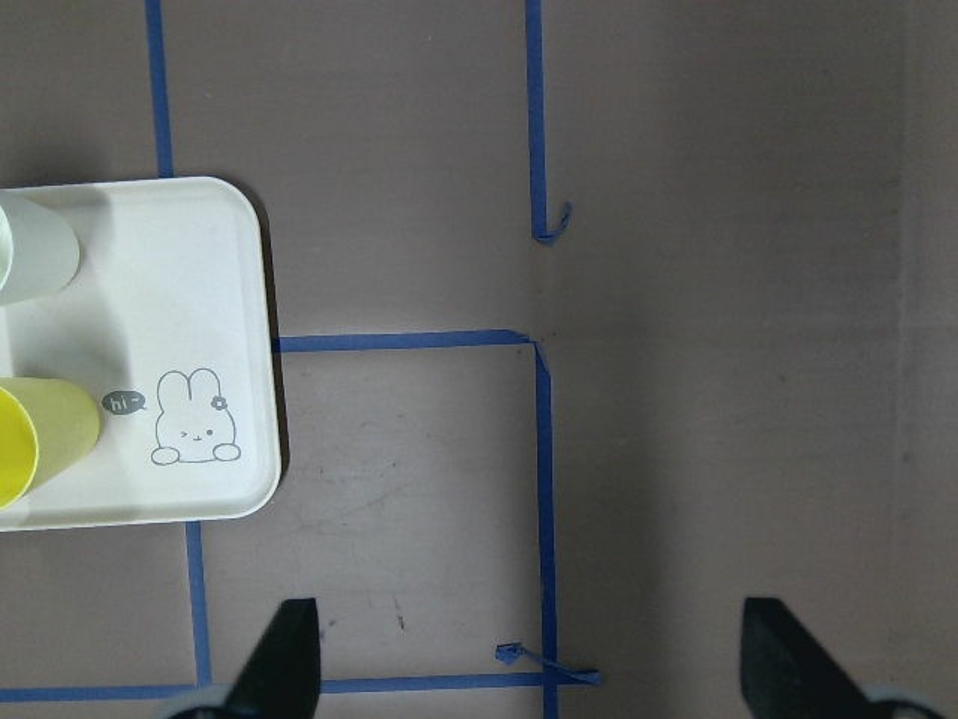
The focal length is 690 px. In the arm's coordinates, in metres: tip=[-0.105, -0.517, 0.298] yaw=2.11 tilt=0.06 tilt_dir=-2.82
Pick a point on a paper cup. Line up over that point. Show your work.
Paper cup: at (38, 240)
Spot straight below the gripper: (499, 423)
Offset right in the picture ~ -0.266 m
Offset up in the picture ~ 0.122 m
Picture right, in the arm's axes = (cos(yaw), sin(yaw)) = (cos(2.11), sin(2.11)) = (-0.513, 0.858)
Picture up, in the arm's axes = (-sin(yaw), cos(yaw)) = (-0.858, -0.513)
Move = offset right * picture right + offset up * picture up = -0.266 * (-0.513, 0.858) + 0.122 * (-0.858, -0.513) = (0.032, -0.291) m
Goal = tip + move = (-0.105, -0.517) + (0.032, -0.291) = (-0.073, -0.808) m
Length of the move = sqrt(0.032**2 + (-0.291)**2) = 0.293 m
Lined up before moving (within 0.02 m)? 0.293 >= 0.02, so no
